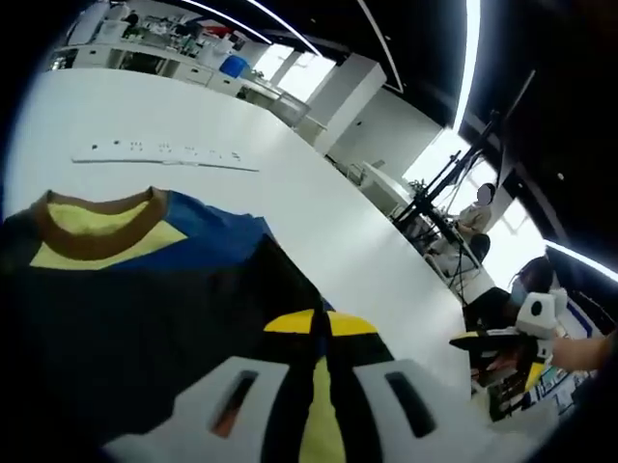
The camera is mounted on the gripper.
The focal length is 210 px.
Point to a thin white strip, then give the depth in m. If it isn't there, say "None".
column 164, row 157, 0.19 m
